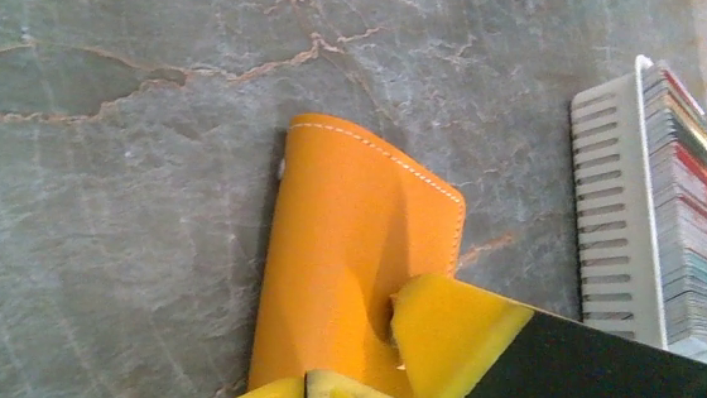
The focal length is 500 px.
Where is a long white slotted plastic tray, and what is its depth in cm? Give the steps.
Position in the image: (621, 283)
Edges: (577, 206), (651, 202)
Span in the image = √((651 - 577)² + (206 - 202)²) = 74 px
Actual span ≈ 3.8 cm
Distance = focal length × actual span / span in the image = 500 × 3.8 / 74 = 25.7 cm
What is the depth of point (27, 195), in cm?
10.2
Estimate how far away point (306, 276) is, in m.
0.136
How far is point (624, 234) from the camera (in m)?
0.260
